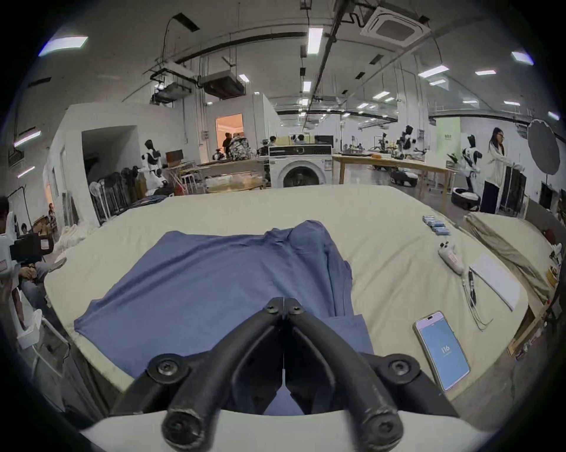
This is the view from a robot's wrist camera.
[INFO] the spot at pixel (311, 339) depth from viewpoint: 2.9 inches.
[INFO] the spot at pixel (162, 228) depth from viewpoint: 24.5 inches.
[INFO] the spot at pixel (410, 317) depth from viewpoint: 8.6 inches.
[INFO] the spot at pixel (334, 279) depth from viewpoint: 12.3 inches.
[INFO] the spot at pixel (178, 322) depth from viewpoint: 9.7 inches.
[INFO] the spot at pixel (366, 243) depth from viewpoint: 17.7 inches.
